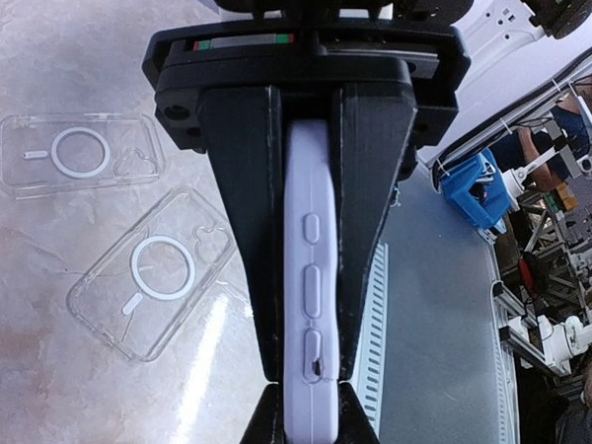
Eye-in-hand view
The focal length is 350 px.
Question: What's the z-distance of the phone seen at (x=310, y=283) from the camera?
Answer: 72mm

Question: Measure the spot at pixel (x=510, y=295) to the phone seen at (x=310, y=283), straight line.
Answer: 824mm

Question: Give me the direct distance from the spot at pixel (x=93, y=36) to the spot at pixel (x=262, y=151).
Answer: 386mm

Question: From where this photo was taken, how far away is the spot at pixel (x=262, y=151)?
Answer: 84mm

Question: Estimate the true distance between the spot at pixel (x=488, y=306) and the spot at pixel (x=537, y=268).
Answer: 2371mm

